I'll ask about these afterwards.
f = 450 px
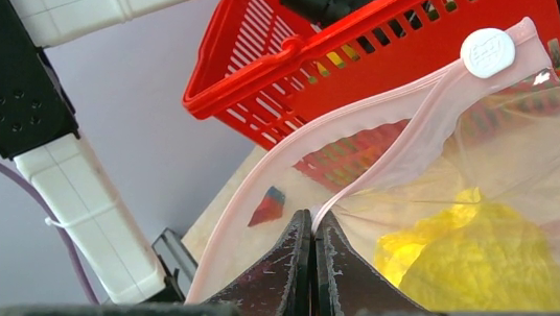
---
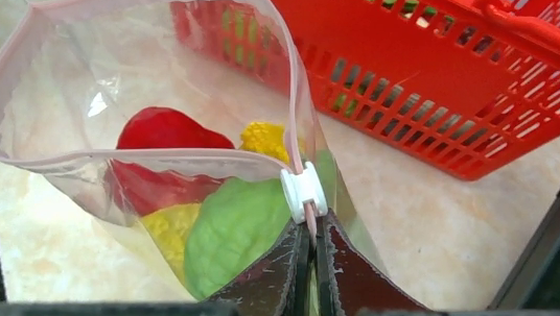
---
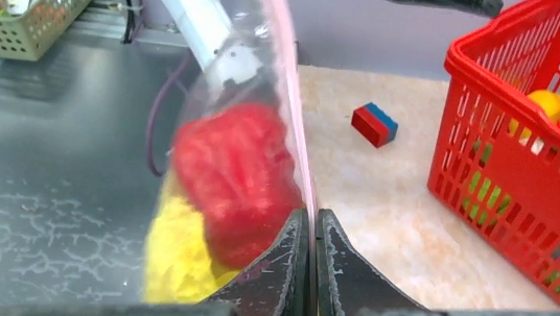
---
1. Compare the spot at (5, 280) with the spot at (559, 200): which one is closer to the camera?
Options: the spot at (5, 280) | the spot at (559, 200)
the spot at (559, 200)
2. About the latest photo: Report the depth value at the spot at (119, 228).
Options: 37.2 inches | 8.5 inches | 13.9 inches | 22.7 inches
22.7 inches
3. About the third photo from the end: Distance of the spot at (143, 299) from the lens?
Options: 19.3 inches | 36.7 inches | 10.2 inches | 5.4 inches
19.3 inches
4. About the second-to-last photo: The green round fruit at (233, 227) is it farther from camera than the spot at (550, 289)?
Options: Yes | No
No
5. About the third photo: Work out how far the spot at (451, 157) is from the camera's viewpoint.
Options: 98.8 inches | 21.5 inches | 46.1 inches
21.5 inches
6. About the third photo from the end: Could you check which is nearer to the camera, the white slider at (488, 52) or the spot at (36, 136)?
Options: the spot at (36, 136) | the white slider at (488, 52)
the white slider at (488, 52)
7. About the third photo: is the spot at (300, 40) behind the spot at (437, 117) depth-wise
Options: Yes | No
Yes
